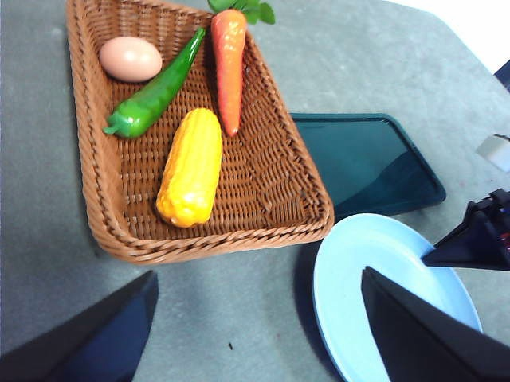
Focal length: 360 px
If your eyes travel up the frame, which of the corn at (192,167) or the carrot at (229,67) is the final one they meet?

The carrot.

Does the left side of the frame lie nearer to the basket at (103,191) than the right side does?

Yes.

